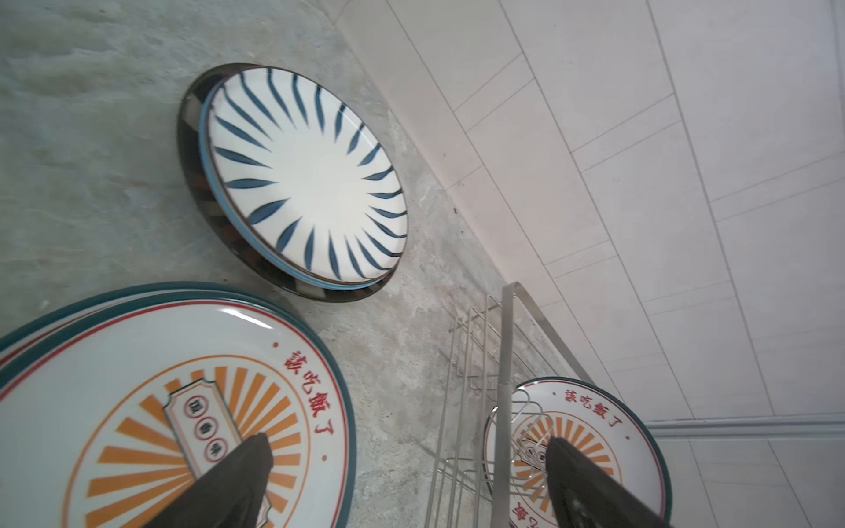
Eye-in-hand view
Depth-wise, along the approach, the plate seen at (x=177, y=372) lies in front of the fingers by 7 centimetres.
Measured sideways from the fingers, the position of the plate seen at (x=177, y=372) is 14 centimetres left.
